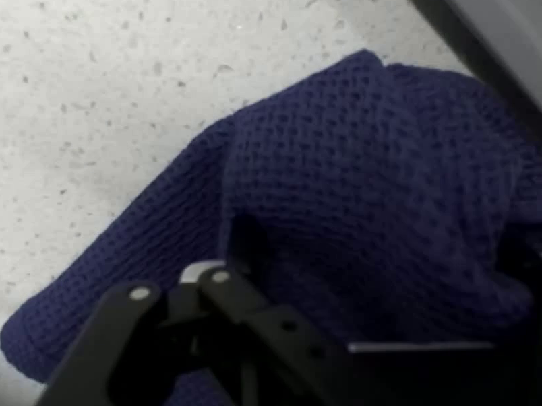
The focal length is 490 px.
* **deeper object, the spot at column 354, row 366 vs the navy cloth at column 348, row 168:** navy cloth at column 348, row 168
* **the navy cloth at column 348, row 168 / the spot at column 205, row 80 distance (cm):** 6
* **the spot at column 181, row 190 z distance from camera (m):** 0.16
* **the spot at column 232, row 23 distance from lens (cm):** 15
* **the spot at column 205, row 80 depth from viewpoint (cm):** 16
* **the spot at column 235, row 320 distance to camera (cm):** 10
